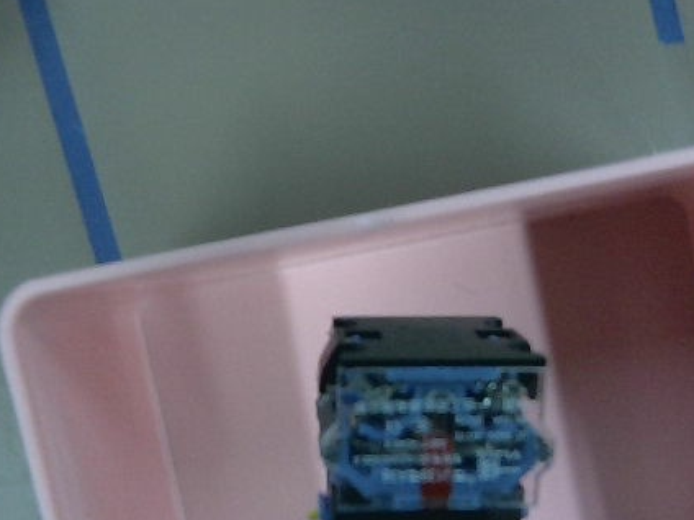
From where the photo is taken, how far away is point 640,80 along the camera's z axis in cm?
29.5

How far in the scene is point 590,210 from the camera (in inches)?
11.52

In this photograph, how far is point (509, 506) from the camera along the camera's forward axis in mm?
125

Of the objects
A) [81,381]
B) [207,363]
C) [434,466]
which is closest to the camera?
[434,466]

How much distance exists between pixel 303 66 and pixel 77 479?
169 millimetres

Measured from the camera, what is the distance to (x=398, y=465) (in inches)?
4.80

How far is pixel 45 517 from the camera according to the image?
19.5cm

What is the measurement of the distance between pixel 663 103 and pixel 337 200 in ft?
0.428

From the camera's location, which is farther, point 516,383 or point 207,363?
point 207,363

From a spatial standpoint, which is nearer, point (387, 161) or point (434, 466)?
point (434, 466)

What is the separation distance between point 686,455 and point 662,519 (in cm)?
2.7

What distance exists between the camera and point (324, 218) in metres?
0.293

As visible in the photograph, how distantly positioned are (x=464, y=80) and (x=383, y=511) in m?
0.206

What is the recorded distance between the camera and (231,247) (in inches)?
7.63

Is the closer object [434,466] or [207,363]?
[434,466]

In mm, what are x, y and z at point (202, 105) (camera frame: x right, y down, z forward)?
(-55, -59, 293)

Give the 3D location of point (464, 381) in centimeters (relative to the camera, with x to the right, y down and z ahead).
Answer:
(1.9, 2.0, 12.2)

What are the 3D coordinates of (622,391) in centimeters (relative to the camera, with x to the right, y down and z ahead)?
(10.7, 5.1, 29.4)

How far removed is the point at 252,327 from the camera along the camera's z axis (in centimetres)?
29.1

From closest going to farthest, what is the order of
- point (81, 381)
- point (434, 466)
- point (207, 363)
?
point (434, 466), point (81, 381), point (207, 363)

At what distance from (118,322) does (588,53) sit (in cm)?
20.5

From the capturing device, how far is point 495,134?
294 millimetres

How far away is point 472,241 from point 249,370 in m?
0.099
